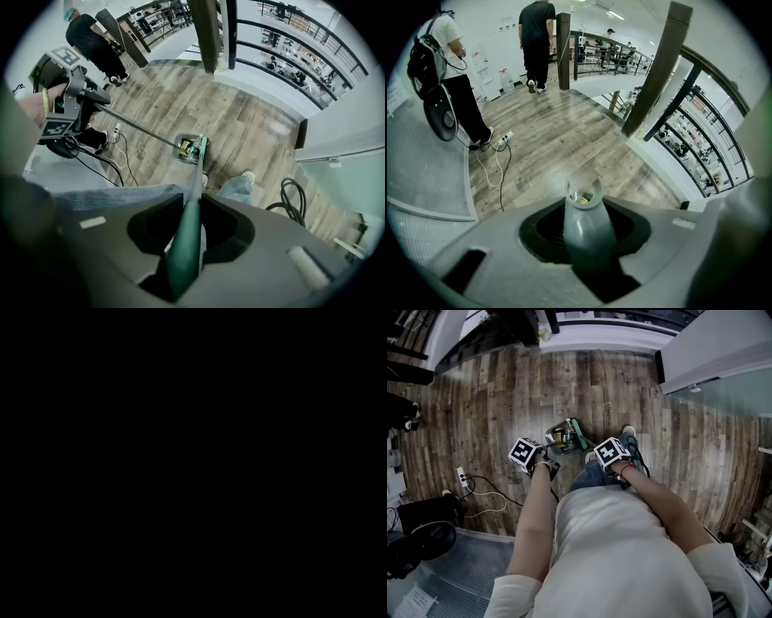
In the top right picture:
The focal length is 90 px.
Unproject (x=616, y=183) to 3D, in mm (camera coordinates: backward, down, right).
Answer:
(-774, 286, 309)

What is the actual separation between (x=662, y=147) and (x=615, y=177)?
74.5cm

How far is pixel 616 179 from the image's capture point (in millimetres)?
794

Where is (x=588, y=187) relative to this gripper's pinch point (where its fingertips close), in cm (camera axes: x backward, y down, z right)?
(-63.8, 24.7, 4.7)

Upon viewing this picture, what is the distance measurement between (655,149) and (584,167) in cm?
83.2

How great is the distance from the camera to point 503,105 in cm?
134.3

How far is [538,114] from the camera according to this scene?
1.189 metres

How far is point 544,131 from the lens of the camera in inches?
40.25

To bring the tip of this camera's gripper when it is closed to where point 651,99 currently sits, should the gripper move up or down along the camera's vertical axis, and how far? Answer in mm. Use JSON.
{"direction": "up", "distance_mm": 507}

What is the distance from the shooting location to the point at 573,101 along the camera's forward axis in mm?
1382

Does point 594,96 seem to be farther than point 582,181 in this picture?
Yes

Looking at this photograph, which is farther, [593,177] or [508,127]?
[508,127]

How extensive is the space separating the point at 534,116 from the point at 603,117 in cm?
98.8

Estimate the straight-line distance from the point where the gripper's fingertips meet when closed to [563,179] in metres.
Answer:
0.705

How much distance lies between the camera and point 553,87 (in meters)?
1.674

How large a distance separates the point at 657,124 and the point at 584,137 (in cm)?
77.4

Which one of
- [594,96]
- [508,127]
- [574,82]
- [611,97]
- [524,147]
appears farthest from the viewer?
[611,97]

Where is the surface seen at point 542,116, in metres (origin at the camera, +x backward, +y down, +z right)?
(-1.158, -0.490, -0.543)

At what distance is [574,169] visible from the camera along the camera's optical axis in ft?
2.697

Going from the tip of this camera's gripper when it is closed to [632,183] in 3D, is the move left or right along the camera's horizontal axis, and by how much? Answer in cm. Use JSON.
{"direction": "right", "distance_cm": 47.9}

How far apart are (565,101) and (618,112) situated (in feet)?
11.352

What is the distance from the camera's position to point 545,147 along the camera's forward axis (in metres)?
0.921

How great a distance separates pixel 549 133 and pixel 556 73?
8.435ft

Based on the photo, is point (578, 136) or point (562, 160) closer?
point (562, 160)

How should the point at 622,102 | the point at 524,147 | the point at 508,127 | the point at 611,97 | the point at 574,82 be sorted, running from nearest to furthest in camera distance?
the point at 524,147, the point at 508,127, the point at 574,82, the point at 611,97, the point at 622,102

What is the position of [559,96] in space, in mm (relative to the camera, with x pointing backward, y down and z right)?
(-1460, -1001, -401)

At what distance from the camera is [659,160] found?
0.806 meters
